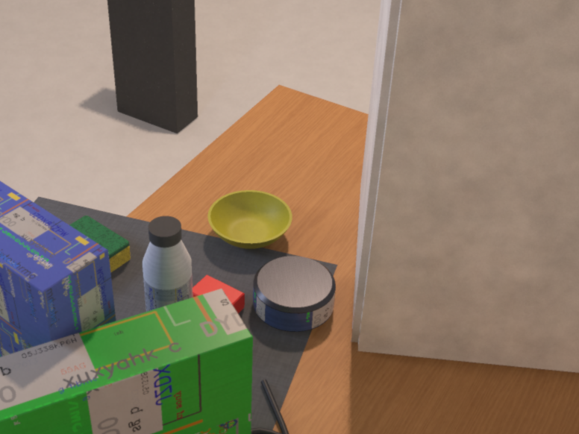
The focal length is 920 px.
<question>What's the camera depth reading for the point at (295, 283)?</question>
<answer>944 mm</answer>
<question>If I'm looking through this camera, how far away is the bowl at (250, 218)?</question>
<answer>1071 mm</answer>
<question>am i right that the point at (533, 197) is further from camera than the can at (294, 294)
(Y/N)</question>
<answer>N</answer>
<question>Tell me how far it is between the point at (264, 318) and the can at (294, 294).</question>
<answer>40 mm</answer>
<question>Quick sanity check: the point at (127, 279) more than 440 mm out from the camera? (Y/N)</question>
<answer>Y</answer>
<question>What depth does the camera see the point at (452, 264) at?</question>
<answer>836 mm</answer>
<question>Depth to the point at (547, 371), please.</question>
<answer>911 mm</answer>
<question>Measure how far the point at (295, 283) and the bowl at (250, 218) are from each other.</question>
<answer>153 mm</answer>
